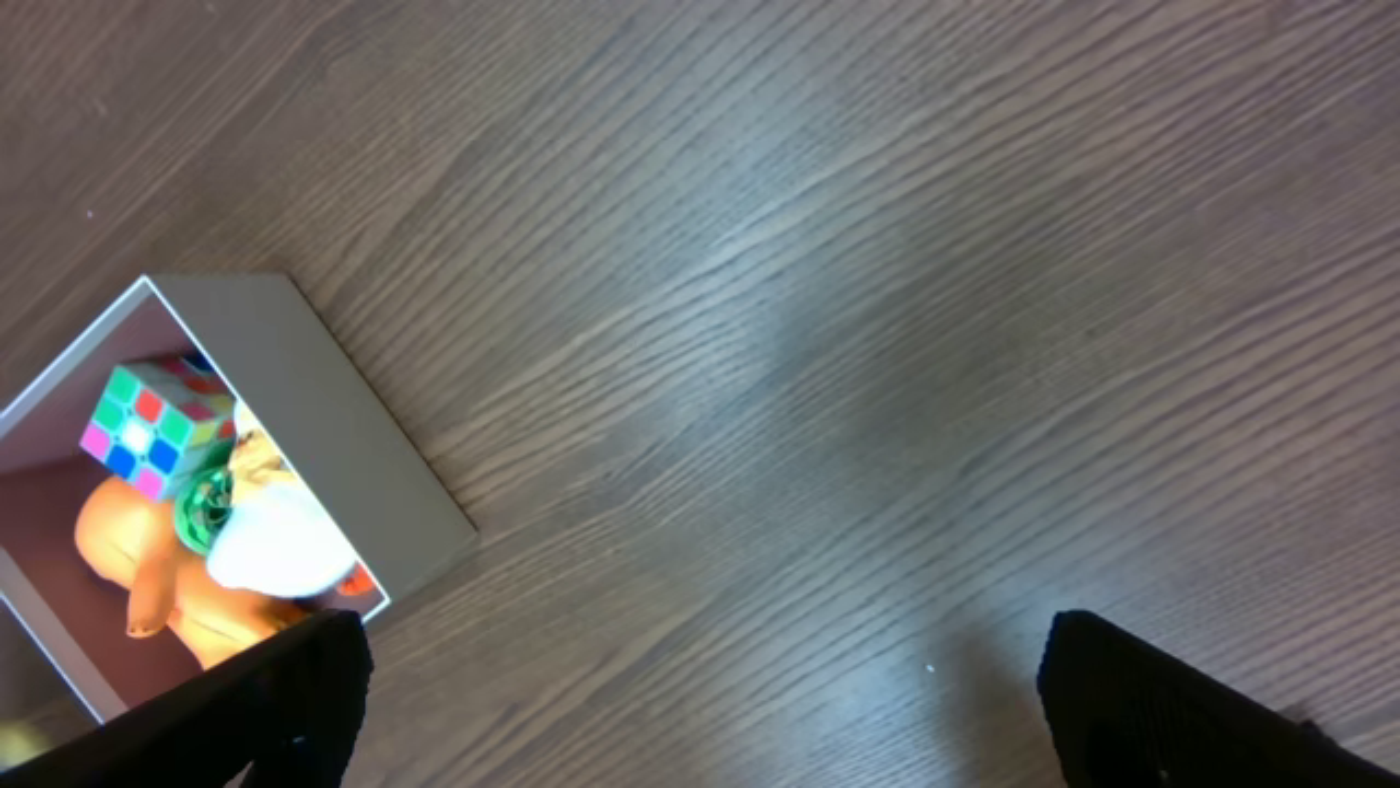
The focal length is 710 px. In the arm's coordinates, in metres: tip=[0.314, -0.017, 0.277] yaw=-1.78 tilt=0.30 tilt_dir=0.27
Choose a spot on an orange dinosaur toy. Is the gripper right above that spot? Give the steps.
Orange dinosaur toy: at (222, 620)
Spot straight below the gripper: (773, 367)
Offset right in the image ≈ -0.297 m
Offset up in the image ≈ -0.141 m
Image right, in the arm's axes = (cos(yaw), sin(yaw)) = (cos(-1.78), sin(-1.78)) = (-0.208, -0.978)
Image up, in the arm's axes = (-sin(yaw), cos(yaw)) = (0.978, -0.208)
Move = offset right × image right + offset up × image up = -0.297 × (-0.208, -0.978) + (-0.141) × (0.978, -0.208) = (-0.076, 0.320) m
New position = tip + move = (0.314, -0.017) + (-0.076, 0.320) = (0.238, 0.303) m
Distance to move = √((-0.076)² + 0.320²) = 0.329 m
Lined up (within 0.02 m)? 0.329 ≥ 0.02, so no
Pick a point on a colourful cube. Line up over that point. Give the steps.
Colourful cube: at (158, 434)
Spot straight below the gripper: (773, 367)
Offset right in the image ≈ -0.325 m
Offset up in the image ≈ -0.037 m
Image right, in the arm's axes = (cos(yaw), sin(yaw)) = (cos(-1.78), sin(-1.78)) = (-0.208, -0.978)
Image up, in the arm's axes = (-sin(yaw), cos(yaw)) = (0.978, -0.208)
Move = offset right × image right + offset up × image up = -0.325 × (-0.208, -0.978) + (-0.037) × (0.978, -0.208) = (0.031, 0.326) m
New position = tip + move = (0.314, -0.017) + (0.031, 0.326) = (0.345, 0.309) m
Distance to move = √(0.031² + 0.326²) = 0.327 m
Lined up before the move (within 0.02 m)? 0.327 ≥ 0.02, so no
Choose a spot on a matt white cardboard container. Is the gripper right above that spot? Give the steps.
Matt white cardboard container: at (241, 318)
Spot straight below the gripper: (773, 367)
Offset right in the image ≈ -0.267 m
Offset up in the image ≈ 0.026 m
Image right, in the arm's axes = (cos(yaw), sin(yaw)) = (cos(-1.78), sin(-1.78)) = (-0.208, -0.978)
Image up, in the arm's axes = (-sin(yaw), cos(yaw)) = (0.978, -0.208)
Move = offset right × image right + offset up × image up = -0.267 × (-0.208, -0.978) + 0.026 × (0.978, -0.208) = (0.081, 0.256) m
New position = tip + move = (0.314, -0.017) + (0.081, 0.256) = (0.395, 0.239) m
Distance to move = √(0.081² + 0.256²) = 0.269 m
Lined up (within 0.02 m)? 0.269 ≥ 0.02, so no
